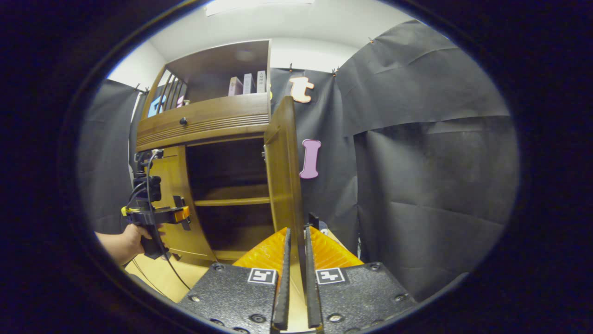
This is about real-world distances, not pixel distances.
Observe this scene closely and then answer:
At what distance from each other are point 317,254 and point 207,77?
42.97 inches

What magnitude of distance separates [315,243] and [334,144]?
3.561 feet

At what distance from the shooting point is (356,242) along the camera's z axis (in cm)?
112.4

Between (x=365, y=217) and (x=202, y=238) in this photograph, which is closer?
(x=202, y=238)

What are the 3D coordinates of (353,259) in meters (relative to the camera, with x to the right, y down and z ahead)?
(0.039, 0.069, 0.080)

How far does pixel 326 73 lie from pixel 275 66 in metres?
0.490

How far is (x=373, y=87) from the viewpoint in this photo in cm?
67.0

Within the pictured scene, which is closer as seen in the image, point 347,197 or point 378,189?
point 378,189

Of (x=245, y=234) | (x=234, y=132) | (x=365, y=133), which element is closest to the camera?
(x=234, y=132)

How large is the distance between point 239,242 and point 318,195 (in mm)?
724

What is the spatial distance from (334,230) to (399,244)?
65.9cm

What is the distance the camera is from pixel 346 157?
43.92 inches

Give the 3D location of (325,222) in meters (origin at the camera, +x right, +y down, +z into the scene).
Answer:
(0.240, 0.489, 1.152)

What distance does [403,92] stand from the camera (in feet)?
1.613

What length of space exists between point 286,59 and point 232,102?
4.017ft

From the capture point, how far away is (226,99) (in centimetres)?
38.8

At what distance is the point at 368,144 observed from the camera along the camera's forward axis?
2.618 ft

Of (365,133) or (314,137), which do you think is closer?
(365,133)

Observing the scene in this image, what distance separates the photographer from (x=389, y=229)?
25.47 inches

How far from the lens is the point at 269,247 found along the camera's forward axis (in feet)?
0.347

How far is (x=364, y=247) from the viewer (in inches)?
38.31

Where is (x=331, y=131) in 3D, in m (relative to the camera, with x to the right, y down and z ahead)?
(0.267, -0.348, 1.112)

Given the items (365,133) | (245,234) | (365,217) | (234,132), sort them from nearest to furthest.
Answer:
(234,132) < (245,234) < (365,133) < (365,217)
